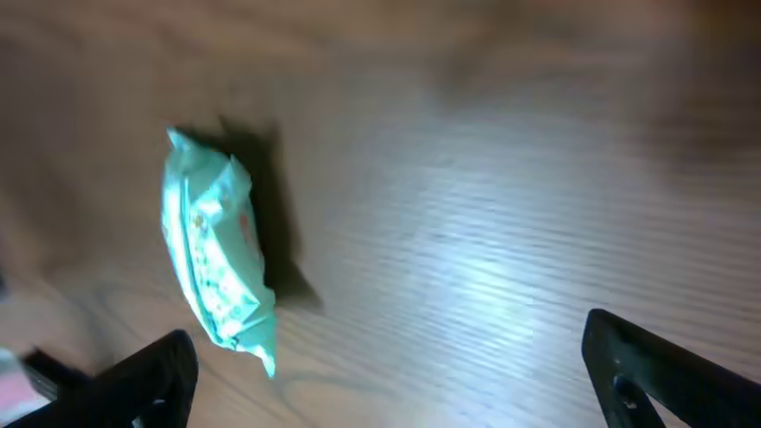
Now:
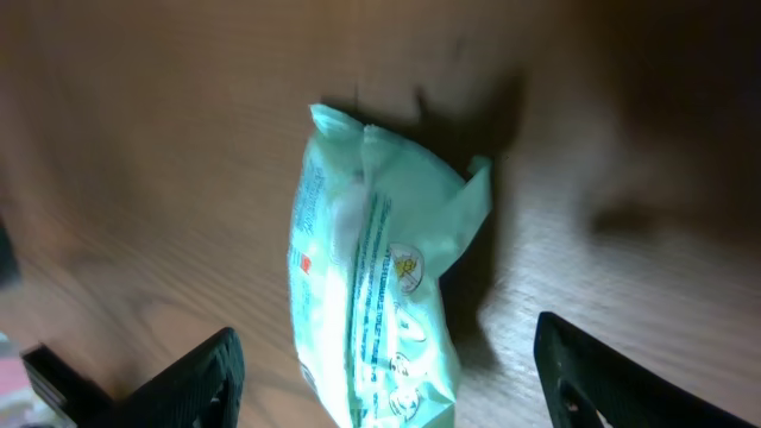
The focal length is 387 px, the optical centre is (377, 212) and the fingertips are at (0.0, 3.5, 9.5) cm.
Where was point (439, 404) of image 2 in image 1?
[251, 306]
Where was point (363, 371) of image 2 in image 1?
[204, 292]
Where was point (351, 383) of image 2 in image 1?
[202, 303]
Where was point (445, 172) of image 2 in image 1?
[222, 158]
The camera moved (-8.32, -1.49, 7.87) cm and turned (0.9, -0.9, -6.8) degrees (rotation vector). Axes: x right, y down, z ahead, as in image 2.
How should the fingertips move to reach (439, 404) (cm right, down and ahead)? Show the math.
Same point in image 1: (251, 306)
Lens distortion: small
Corrected for the turn = (251, 306) rotated by (-0.9, 0.9, 6.8) degrees = (247, 297)
Disparity in x = 247 - 439 = -192 px
Pixels from centre = 247 - 377 = -130 px
Depth = (focal length × move right - pixels from centre × move ahead) / disparity = (387 × (-8.32) - (-130) × 7.87) / (-192) = (-3219.84 - (-1023.1)) / (-192) = -2196.74 / (-192) = 11.4 cm
Right of the camera = (x - centre x) × depth / focal length = (439 - 377) × 11.4 / 387 = 1.8 cm
Down from the camera = (y - centre y) × depth / focal length = (404 - 212) × 11.4 / 387 = 5.7 cm
From the fingertips = (right, down, depth) - fingertips = (1.8, 5.7, 11.4) - (0.0, 3.5, 9.5) = (1.8, 2.2, 1.9) cm
Between the fingers? no
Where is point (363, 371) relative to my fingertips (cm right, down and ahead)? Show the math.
Same point in image 1: (204, 292)
Lens distortion: small
Corrected for the turn = (204, 292) rotated by (-0.9, 0.9, 6.8) degrees = (202, 277)
Disparity in x = 202 - 363 = -161 px
Pixels from centre = 202 - 377 = -175 px
Depth = (focal length × move right - pixels from centre × move ahead) / disparity = (387 × (-8.32) - (-175) × 7.87) / (-161) = (-3219.84 - (-1377.25)) / (-161) = -1842.59 / (-161) = 11.4 cm
Right of the camera = (x - centre x) × depth / focal length = (363 - 377) × 11.4 / 387 = -0.4 cm
Down from the camera = (y - centre y) × depth / focal length = (371 - 212) × 11.4 / 387 = 4.7 cm
From the fingertips = (right, down, depth) - fingertips = (-0.4, 4.7, 11.4) - (0.0, 3.5, 9.5) = (-0.4, 1.2, 1.9) cm
Between the fingers? no
